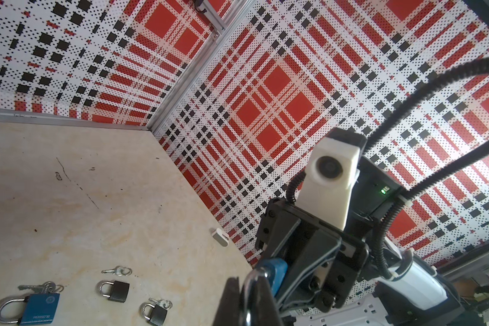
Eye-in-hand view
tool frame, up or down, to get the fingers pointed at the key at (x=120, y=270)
In the gripper's frame, the vertical direction toward the key at (x=120, y=270) is down.
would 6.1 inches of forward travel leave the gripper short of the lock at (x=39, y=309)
Nope
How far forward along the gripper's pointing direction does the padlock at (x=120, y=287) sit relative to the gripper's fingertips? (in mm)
Approx. 194 millimeters.
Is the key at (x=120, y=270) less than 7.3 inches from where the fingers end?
Nope
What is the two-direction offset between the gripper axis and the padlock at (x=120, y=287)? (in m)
To center the padlock at (x=120, y=287) on the tool axis, the gripper moves 0.238 meters to the left and 0.264 meters down.
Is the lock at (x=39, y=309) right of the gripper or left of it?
The answer is left.
